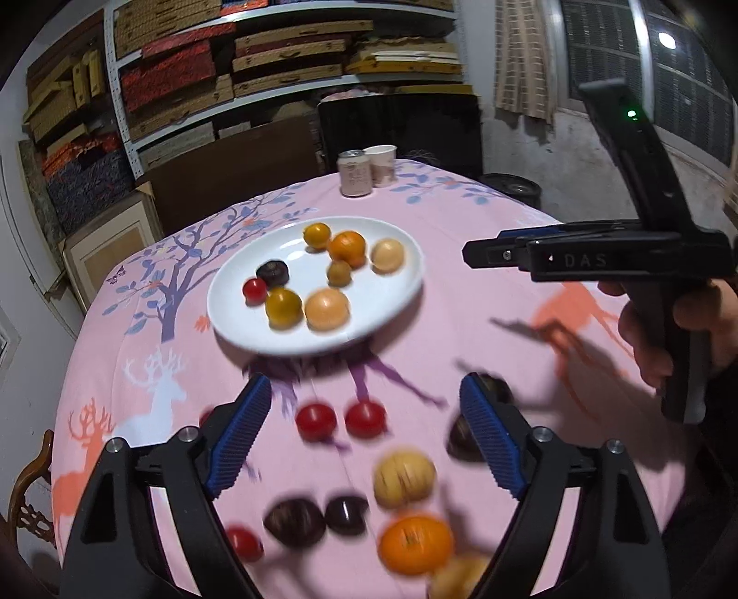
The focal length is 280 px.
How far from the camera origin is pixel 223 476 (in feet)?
0.215

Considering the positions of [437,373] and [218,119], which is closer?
[437,373]

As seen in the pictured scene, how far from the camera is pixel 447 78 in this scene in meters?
1.252

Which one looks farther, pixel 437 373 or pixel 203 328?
pixel 203 328

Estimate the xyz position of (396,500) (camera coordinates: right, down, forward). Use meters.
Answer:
(0.020, 0.121, 0.143)

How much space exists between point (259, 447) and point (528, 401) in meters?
0.226

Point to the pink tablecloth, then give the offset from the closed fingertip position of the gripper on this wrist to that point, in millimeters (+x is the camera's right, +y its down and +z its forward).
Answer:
[461, 221], offset (156, -166, 293)

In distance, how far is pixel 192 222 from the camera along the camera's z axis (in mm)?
1141

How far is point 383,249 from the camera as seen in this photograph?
324 millimetres

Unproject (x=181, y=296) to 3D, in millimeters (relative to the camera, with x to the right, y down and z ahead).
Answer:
(-278, -11, 364)

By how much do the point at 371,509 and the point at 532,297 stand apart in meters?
0.271

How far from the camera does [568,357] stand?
220 millimetres

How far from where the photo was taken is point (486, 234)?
15.27 inches

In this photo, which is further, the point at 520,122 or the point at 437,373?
the point at 520,122

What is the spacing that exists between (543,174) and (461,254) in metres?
1.421

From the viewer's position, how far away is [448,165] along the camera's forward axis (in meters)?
1.471

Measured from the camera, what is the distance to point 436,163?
1432 millimetres

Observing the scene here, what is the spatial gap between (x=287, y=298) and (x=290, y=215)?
0.992ft

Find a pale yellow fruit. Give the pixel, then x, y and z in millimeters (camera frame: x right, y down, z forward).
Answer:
(404, 479), at (23, 104, 143)
